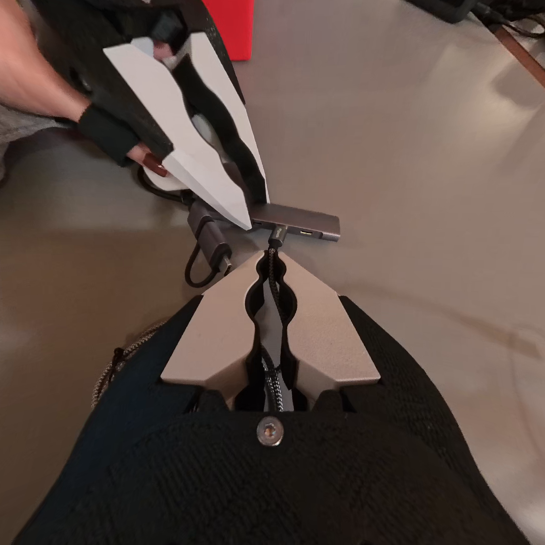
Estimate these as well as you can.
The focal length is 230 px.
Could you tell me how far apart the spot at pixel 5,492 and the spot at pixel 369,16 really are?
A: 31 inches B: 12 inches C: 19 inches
C
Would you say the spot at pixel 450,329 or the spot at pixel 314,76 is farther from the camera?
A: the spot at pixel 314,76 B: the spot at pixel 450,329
A
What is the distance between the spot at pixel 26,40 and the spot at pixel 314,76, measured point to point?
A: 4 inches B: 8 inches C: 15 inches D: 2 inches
B
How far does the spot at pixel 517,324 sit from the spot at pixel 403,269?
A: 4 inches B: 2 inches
A
